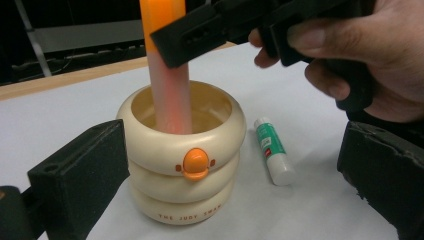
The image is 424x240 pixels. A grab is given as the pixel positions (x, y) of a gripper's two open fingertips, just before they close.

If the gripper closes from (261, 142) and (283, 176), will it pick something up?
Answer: No

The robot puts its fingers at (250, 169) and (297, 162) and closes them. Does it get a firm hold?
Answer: Yes

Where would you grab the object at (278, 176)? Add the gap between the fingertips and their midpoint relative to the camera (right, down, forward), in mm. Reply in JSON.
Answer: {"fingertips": [[246, 146], [290, 153]], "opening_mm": 56, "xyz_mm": [71, 37, 273]}

